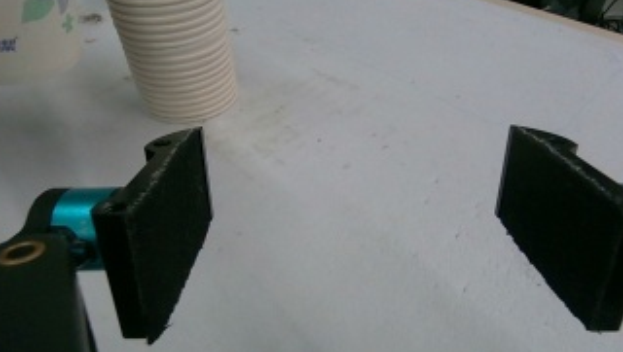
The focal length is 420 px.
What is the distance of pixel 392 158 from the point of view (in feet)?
0.892

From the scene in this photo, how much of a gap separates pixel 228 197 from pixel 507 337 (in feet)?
0.529

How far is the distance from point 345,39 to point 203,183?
1.054 ft

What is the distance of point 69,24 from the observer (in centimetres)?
19.0

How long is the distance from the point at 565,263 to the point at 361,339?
0.117m

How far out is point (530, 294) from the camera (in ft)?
0.651

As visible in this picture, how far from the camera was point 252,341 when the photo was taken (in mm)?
186

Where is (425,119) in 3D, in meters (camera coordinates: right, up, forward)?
(0.082, 0.041, 0.303)

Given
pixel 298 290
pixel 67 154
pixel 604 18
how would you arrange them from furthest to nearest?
pixel 604 18, pixel 67 154, pixel 298 290

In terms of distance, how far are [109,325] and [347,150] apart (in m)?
0.167

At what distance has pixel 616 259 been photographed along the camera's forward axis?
73mm

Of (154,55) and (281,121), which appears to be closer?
(154,55)

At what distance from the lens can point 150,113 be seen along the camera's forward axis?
31.1 cm

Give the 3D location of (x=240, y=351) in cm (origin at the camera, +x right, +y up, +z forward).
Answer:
(-3.1, -7.6, 18.3)

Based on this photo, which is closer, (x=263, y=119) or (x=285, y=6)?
(x=263, y=119)

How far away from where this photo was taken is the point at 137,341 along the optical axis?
18.7cm

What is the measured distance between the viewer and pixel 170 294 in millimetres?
86

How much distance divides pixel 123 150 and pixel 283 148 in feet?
0.350

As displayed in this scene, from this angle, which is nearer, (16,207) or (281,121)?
(16,207)

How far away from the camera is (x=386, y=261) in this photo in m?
0.215

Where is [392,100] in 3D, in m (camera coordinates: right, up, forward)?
(0.062, 0.058, 0.322)

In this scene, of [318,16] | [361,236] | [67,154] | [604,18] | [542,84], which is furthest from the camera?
[604,18]

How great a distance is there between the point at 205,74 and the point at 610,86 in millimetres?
314
